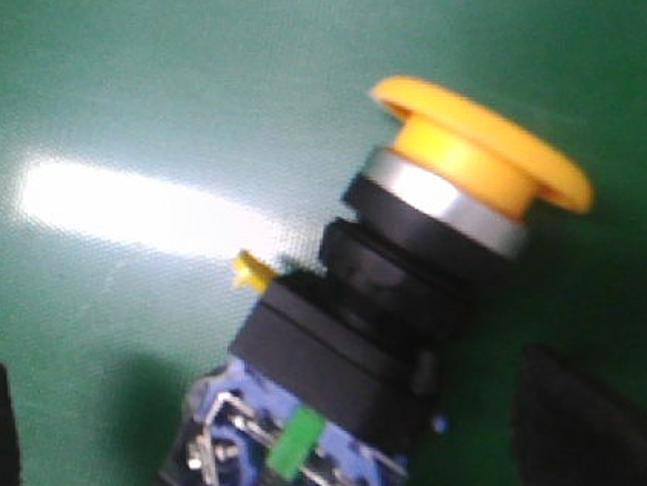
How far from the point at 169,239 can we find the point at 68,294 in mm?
25

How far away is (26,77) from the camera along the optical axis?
160 millimetres

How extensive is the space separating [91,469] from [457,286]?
8.5cm

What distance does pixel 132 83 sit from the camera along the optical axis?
6.17 inches

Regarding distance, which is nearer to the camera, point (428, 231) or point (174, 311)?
point (428, 231)

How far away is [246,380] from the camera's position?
124 millimetres

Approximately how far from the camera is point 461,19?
149mm

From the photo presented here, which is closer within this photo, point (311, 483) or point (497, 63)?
point (311, 483)

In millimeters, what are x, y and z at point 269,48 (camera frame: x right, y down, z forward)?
(-11, -40, 154)

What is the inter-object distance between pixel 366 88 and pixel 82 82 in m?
0.06

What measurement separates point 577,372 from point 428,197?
0.106ft

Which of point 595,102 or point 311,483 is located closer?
point 311,483

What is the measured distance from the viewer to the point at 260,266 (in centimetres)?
14.4

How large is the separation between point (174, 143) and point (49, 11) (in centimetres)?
4.2

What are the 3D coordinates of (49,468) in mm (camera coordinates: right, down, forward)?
(-56, 46, 154)

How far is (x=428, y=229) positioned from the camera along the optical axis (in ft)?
0.39

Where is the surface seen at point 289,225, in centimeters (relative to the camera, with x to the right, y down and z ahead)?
(-0.7, -0.4, 15.2)

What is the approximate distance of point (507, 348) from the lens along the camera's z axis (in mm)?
147

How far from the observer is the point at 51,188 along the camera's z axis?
0.16 metres

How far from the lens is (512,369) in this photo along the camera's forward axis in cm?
14.7

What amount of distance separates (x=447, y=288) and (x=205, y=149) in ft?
0.20
